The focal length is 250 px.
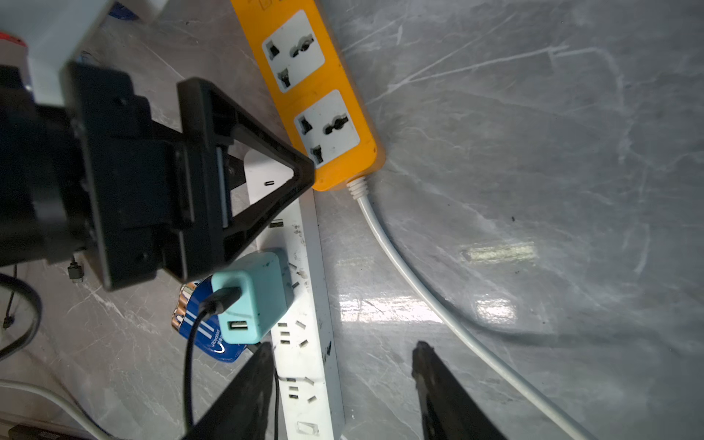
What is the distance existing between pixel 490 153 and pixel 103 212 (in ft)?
0.612

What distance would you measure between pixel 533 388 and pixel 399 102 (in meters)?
0.190

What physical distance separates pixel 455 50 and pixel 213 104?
0.146m

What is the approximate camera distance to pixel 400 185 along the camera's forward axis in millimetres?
173

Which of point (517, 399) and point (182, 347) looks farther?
point (182, 347)

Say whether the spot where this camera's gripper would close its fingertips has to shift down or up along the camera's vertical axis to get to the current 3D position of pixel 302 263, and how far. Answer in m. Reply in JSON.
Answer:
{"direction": "up", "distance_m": 0.019}

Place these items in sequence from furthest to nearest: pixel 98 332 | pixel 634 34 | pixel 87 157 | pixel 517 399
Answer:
1. pixel 98 332
2. pixel 517 399
3. pixel 634 34
4. pixel 87 157

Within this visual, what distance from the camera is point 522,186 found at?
5.99 inches

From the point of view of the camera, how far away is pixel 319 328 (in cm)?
18.2

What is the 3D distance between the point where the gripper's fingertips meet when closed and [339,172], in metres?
0.094

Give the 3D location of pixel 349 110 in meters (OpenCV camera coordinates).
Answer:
(0.003, -0.058, 0.146)

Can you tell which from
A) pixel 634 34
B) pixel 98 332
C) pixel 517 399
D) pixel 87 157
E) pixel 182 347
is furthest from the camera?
pixel 98 332

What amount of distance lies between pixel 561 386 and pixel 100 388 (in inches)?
18.83

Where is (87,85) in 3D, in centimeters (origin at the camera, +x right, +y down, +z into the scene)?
(-7.1, -3.3, 6.8)

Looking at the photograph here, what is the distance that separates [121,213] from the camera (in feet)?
0.252

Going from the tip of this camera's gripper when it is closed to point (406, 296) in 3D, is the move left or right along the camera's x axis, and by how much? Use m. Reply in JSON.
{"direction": "right", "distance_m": 0.045}

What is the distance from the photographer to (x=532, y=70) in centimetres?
14.4

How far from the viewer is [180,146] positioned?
8.2 centimetres

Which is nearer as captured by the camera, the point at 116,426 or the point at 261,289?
the point at 261,289

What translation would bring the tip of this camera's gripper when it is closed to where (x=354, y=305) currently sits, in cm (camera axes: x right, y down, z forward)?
(0.7, 1.6, 9.9)

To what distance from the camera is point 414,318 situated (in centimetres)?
18.1

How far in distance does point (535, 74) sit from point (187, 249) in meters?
0.197

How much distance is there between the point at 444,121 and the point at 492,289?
10.8 centimetres

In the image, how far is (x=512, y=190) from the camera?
0.154 meters

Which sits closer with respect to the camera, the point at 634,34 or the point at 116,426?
the point at 634,34

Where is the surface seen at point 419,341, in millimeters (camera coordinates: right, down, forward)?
(56, 88, 182)

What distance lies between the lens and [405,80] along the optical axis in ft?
0.538
